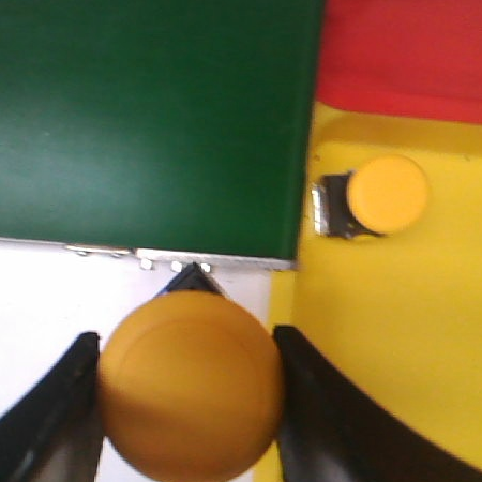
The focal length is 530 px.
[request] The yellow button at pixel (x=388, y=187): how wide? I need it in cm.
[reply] 3.7
